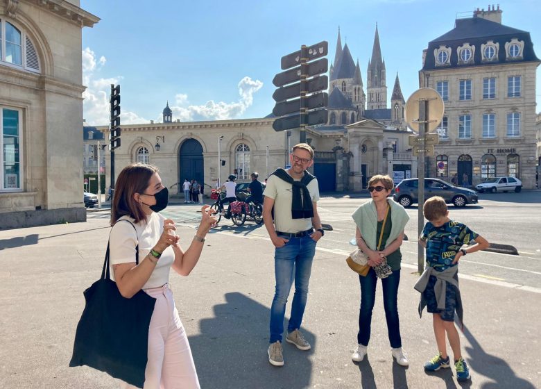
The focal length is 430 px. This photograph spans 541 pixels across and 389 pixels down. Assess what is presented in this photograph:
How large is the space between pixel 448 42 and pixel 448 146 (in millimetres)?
10693

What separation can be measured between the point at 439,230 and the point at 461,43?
45908 mm

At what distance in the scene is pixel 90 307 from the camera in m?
2.16

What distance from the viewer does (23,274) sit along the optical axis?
6590mm

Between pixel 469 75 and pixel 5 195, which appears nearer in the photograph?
pixel 5 195

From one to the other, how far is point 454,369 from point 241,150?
3235 centimetres

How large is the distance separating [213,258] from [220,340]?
4112mm

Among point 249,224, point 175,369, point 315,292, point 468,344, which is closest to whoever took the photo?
point 175,369

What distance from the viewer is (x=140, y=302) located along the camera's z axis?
2.18 meters

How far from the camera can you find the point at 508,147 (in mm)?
41531

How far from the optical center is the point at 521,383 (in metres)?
3.26

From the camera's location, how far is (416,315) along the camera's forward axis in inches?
191

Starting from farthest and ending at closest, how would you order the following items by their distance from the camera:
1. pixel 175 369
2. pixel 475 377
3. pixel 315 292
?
pixel 315 292 → pixel 475 377 → pixel 175 369

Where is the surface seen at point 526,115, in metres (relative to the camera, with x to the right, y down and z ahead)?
(24.61, -7.56, 41.19)

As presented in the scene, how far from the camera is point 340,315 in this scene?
481cm

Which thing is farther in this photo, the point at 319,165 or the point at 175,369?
the point at 319,165

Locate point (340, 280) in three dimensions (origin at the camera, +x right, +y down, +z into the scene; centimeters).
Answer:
(103, 128, 637)

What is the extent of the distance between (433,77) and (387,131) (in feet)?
54.5

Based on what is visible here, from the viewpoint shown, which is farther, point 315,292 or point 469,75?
point 469,75

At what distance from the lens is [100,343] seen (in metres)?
2.12

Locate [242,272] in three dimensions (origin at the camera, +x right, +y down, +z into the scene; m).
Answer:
(-0.45, 1.25, 6.90)

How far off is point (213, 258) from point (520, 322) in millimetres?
5107

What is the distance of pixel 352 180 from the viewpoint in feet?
136
